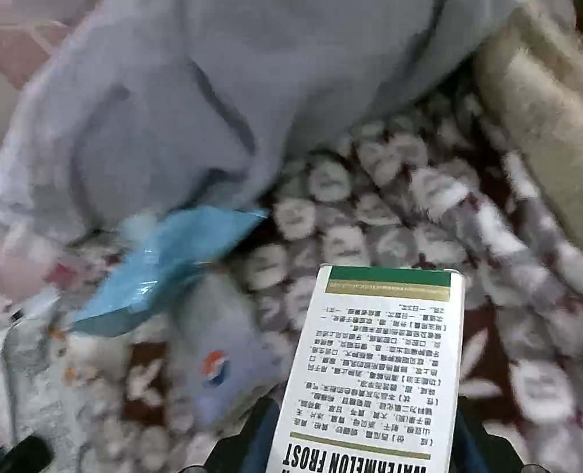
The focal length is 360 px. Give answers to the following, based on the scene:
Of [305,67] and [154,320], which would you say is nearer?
[305,67]

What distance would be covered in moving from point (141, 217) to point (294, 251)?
119 mm

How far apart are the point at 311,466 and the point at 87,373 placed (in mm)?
264

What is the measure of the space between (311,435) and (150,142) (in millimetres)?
202

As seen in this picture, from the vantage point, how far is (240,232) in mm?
205

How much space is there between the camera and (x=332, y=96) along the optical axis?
0.17 m

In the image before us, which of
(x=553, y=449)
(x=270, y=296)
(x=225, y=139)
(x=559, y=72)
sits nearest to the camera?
(x=553, y=449)

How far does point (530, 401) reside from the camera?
0.10 meters

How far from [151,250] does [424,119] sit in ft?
0.56

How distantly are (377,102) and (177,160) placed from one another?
12.6cm

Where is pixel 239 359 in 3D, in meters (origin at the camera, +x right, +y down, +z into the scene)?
(-0.025, 0.057, 0.159)

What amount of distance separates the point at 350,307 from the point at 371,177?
0.340ft

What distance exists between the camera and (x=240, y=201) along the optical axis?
22.6cm

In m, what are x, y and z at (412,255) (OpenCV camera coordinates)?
(0.057, 0.008, 0.164)

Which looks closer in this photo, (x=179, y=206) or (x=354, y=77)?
(x=354, y=77)

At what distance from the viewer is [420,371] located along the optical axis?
0.09 meters

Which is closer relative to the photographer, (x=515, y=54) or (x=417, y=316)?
(x=417, y=316)

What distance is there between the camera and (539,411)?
9.2 centimetres

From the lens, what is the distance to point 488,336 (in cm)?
12.6

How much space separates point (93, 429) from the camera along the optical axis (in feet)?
0.71

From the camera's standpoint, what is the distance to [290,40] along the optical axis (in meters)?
0.15

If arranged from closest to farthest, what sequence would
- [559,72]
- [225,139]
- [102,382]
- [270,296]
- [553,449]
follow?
[553,449] → [559,72] → [270,296] → [225,139] → [102,382]

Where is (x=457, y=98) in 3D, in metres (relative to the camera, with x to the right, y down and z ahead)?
(0.088, -0.083, 0.175)
